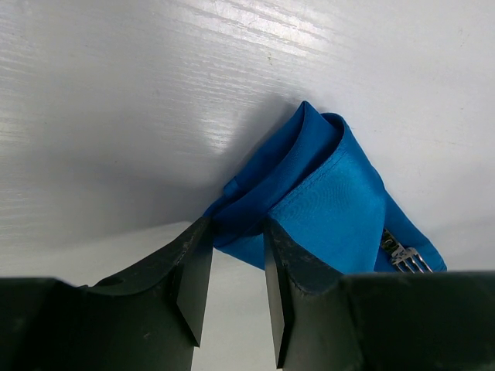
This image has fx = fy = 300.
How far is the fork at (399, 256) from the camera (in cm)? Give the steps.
Actual span ≈ 2.2 cm
Endpoints: (391, 263), (411, 247)
Apparent span = √((411 − 391)² + (263 − 247)²) = 26 px
Depth = focal length × actual span ÷ apparent span = 300 × 2.2 ÷ 26 = 25.4 cm
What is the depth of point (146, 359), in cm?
6.3
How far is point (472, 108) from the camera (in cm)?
20.7
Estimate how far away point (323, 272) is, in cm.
7.9
